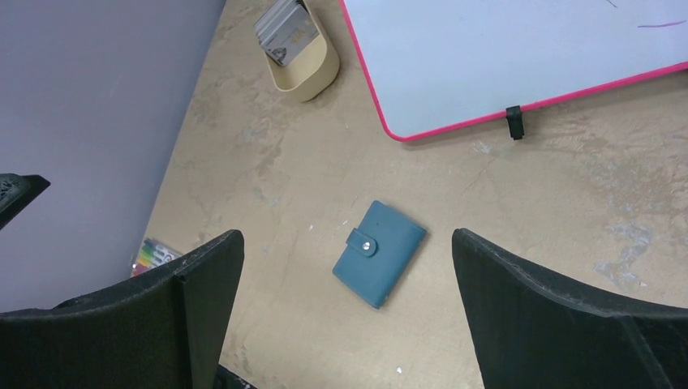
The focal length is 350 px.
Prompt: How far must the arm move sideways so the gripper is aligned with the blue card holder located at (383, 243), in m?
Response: 0.039 right

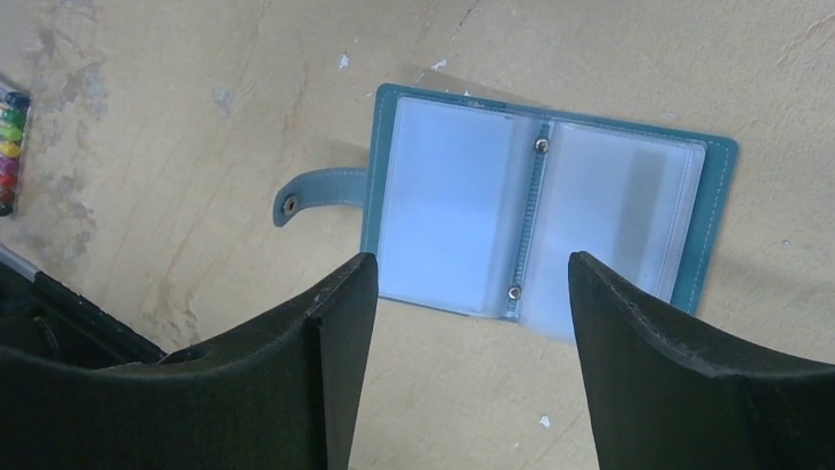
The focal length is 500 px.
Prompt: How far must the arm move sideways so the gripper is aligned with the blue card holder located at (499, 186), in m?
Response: 0.012 right

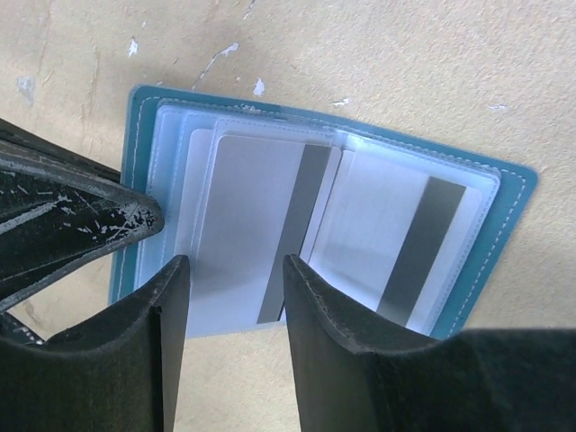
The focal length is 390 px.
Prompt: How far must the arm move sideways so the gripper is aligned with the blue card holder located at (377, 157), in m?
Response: 0.053 right

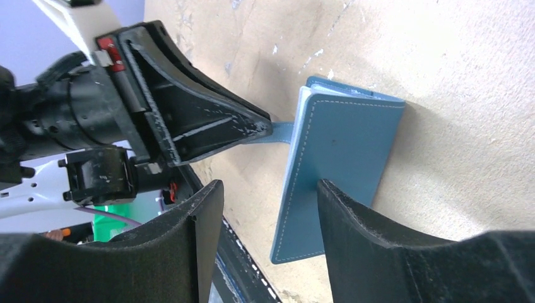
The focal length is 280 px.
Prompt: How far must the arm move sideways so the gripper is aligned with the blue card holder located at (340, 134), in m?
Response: 0.038 right

